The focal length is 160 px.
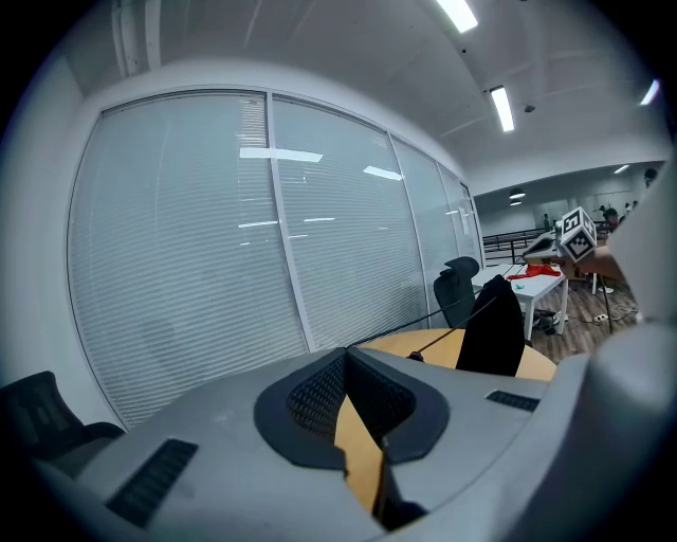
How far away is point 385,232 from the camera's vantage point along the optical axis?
3.474ft

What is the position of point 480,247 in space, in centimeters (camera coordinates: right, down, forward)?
(309.2, -50.6, 283.6)

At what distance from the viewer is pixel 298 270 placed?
0.721 metres

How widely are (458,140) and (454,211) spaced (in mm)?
2042

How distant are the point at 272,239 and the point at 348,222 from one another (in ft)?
1.428

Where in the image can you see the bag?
(492, 335)

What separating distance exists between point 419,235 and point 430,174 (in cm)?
97.0

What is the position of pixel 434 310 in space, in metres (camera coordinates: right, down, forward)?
(0.899, 0.389, 1.379)

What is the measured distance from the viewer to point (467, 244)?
2185 mm

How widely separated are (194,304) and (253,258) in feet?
0.974

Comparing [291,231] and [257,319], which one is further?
[291,231]

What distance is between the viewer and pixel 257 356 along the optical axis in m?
0.591

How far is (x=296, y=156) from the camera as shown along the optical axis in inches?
28.78

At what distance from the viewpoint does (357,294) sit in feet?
2.938

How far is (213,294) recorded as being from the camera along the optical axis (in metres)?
0.518

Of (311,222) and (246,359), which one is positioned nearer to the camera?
(246,359)

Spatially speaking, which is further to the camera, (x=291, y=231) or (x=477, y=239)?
(x=477, y=239)

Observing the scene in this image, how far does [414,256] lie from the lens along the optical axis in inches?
48.57
